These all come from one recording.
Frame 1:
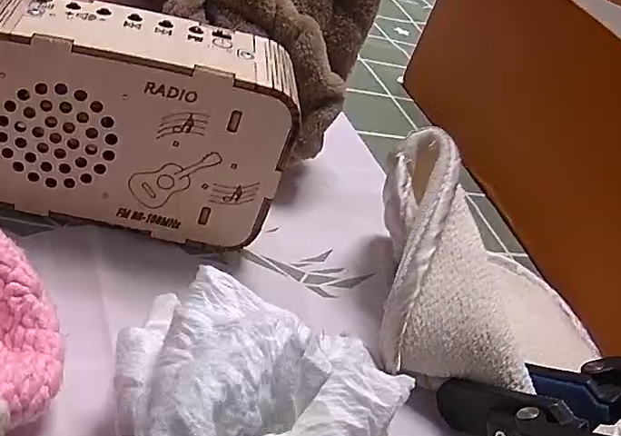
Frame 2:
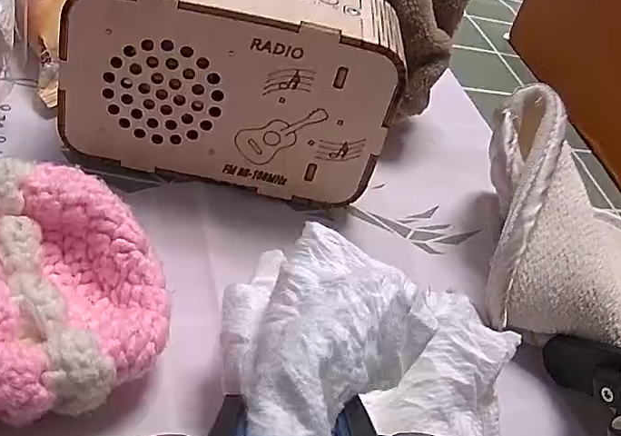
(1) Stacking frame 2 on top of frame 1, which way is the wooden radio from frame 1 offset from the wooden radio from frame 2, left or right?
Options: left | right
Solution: left
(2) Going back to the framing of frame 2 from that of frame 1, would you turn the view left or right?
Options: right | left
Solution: left
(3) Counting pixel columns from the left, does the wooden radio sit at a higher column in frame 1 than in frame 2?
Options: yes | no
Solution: no
